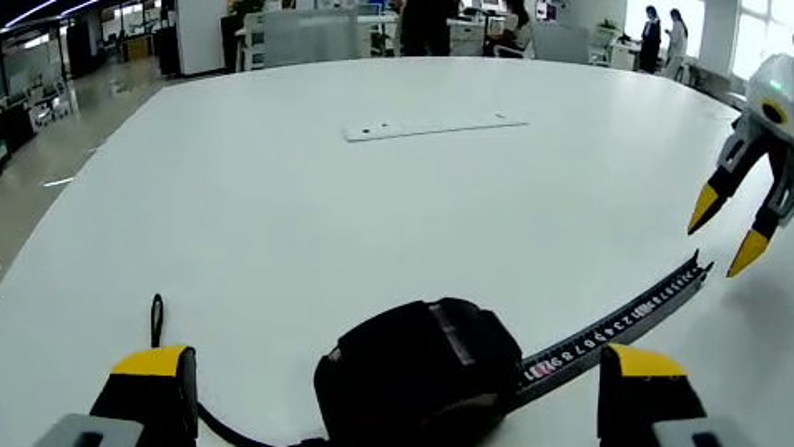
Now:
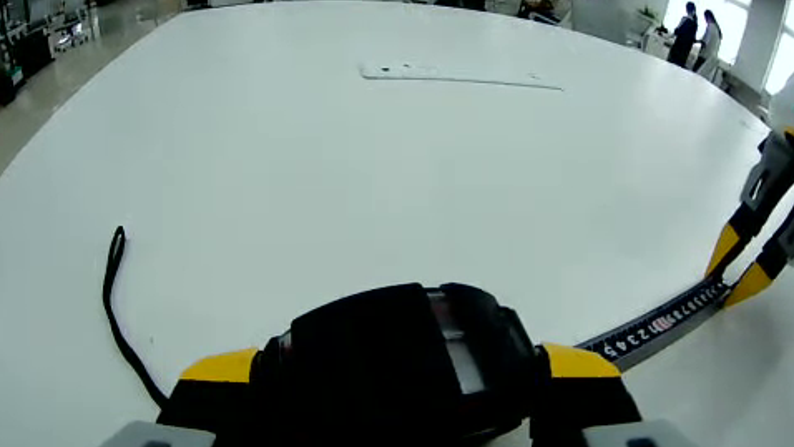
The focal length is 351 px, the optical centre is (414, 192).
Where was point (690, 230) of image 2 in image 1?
[659, 230]
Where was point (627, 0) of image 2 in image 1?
[586, 16]
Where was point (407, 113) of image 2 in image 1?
[392, 170]
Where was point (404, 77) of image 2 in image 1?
[384, 136]
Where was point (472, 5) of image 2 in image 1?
[438, 50]
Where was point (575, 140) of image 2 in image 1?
[544, 170]
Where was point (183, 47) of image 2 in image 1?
[174, 124]
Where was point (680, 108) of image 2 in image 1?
[645, 117]
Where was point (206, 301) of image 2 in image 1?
[249, 349]
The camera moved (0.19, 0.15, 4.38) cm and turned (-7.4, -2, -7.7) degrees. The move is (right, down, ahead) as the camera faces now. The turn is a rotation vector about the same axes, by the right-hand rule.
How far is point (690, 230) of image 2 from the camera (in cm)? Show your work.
Same point in image 1: (659, 230)
Lens distortion: too large to triangulate
Depth ≈ 25.5 cm
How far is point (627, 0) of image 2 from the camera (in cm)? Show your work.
Same point in image 1: (586, 16)
Lens distortion: too large to triangulate
Depth ≈ 492.3 cm
